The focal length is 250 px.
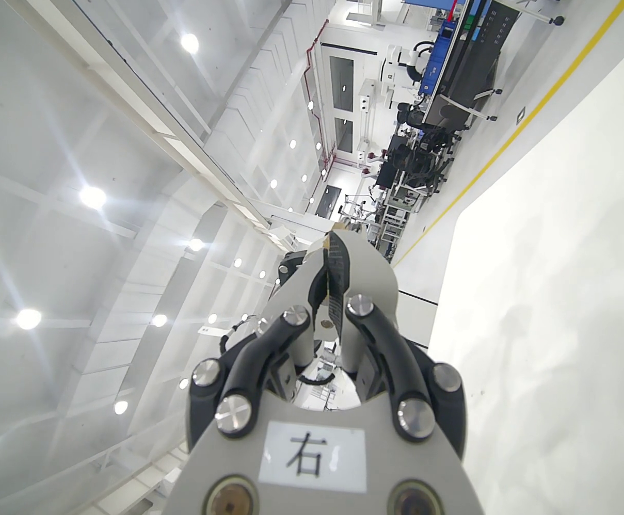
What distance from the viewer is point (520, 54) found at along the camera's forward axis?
2077 mm

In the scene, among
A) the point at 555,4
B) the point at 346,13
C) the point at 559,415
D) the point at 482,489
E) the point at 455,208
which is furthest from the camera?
the point at 346,13

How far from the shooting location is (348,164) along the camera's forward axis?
6143 mm

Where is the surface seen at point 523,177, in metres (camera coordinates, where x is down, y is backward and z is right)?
(-0.114, -0.333, 0.303)

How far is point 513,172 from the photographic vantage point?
36.5 centimetres

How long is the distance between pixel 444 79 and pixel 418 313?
2.438 meters

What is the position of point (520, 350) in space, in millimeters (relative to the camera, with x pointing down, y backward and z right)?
(98, -253, 220)

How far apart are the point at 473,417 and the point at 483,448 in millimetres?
42

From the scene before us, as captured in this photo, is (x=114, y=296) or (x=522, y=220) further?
(x=114, y=296)

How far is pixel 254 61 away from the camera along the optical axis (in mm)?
3494

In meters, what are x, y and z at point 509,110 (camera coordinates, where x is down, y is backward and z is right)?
(-1.367, -2.108, 1.842)

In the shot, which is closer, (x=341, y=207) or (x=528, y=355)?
(x=528, y=355)

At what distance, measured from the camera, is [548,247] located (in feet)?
0.822

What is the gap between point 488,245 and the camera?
0.390m

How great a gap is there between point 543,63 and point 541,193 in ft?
7.990

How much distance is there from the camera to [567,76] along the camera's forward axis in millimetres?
1294

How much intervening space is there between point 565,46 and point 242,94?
360.6 centimetres

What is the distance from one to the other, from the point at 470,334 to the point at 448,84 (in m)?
3.141

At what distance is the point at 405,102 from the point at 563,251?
4.698 metres

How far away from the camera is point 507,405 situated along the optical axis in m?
0.249

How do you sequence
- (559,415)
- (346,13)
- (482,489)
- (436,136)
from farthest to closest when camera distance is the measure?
(346,13) > (436,136) > (482,489) > (559,415)

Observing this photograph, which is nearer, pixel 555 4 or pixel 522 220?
pixel 522 220

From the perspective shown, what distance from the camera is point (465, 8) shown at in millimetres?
1720
